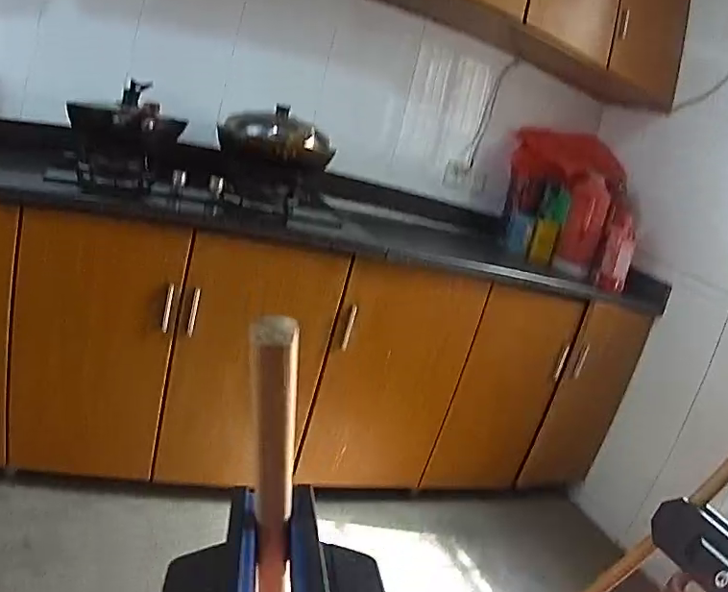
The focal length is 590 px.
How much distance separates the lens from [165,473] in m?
1.385

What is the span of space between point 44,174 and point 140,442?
68.7 cm

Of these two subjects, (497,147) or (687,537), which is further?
(497,147)

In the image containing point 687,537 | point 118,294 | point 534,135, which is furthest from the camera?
point 534,135

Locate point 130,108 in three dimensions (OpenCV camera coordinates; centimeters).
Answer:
(-50.5, -43.3, 120.1)

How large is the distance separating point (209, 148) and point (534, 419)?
50.75 inches

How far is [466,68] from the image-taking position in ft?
6.364

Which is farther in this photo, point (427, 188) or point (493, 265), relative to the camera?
point (427, 188)

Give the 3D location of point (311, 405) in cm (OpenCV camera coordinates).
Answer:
(-13.1, 27.5, 147.2)

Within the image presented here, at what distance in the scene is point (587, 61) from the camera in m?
1.706

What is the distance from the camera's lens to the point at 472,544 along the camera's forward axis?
1613 millimetres

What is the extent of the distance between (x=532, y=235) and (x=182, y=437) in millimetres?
1326

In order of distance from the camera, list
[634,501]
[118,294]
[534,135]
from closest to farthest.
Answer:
[118,294]
[634,501]
[534,135]

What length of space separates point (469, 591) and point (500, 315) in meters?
0.742

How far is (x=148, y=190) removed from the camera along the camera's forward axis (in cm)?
124.4

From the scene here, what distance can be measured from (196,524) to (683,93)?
6.958 ft

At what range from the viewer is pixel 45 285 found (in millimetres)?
1117

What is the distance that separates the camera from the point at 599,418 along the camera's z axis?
6.308 ft

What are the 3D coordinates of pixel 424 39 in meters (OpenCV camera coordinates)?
(0.223, -0.858, 1.850)

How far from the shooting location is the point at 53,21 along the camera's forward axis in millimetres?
1397

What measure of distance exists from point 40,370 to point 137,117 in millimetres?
609

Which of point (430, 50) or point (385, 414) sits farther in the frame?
point (430, 50)

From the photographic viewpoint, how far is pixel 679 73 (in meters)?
1.845
